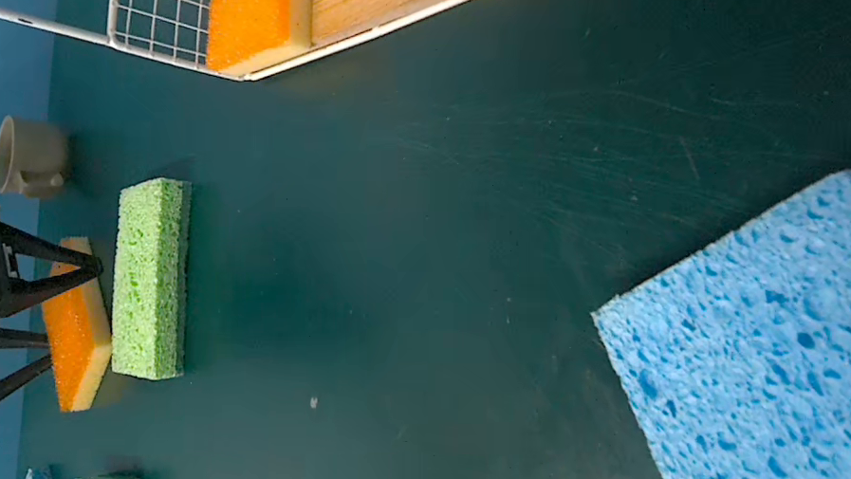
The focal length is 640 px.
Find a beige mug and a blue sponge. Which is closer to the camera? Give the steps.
Beige mug: pixel (33, 146), depth ≈ 58.3 cm
Blue sponge: pixel (811, 387), depth ≈ 14.8 cm
Comparison: 14.8 < 58.3
Answer: blue sponge
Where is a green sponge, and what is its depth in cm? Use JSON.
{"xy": [154, 206], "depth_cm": 41.1}
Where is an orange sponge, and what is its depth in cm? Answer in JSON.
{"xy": [255, 11], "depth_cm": 31.8}
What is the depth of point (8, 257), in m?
0.435
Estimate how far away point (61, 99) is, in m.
0.669
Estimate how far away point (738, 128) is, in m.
0.179
